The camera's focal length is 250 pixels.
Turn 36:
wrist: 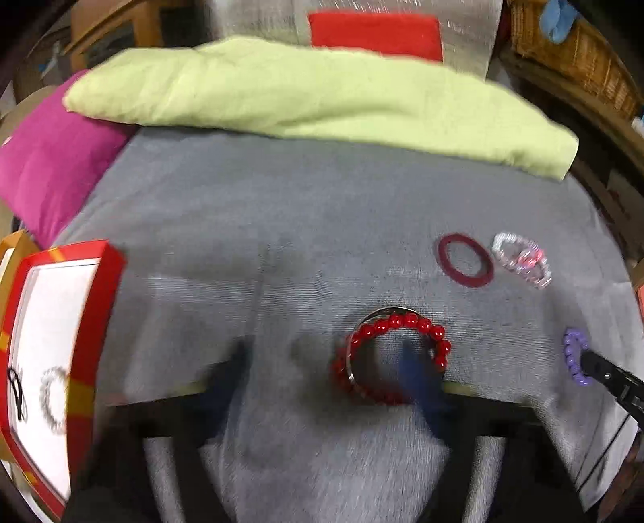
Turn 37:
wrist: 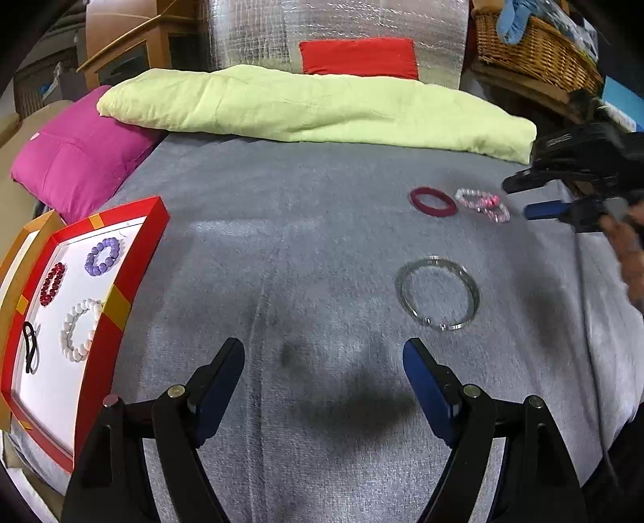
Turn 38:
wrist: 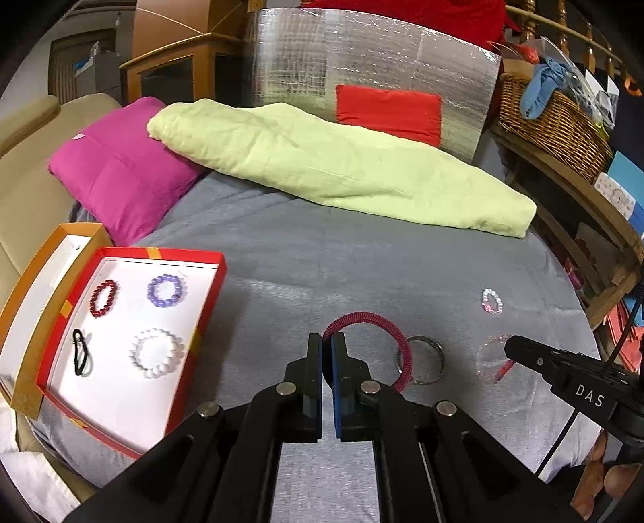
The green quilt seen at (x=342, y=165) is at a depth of 42.5 cm.
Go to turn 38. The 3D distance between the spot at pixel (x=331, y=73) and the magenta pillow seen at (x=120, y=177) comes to 83.1 cm.
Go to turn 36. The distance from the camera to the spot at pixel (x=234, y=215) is 20.2 cm.
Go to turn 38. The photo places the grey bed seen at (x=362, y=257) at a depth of 36.9 cm.
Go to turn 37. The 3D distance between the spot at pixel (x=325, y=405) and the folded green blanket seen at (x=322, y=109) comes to 38.8 cm.
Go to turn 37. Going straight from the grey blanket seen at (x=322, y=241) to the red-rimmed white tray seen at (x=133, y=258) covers 16.7 cm.
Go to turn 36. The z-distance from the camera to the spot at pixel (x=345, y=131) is 26.7 cm.
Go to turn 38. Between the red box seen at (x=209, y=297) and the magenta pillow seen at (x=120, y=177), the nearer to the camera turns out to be the red box.
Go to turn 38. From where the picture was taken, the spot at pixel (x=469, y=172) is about 47.3 cm away.
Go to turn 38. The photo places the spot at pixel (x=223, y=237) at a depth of 37.7 cm.
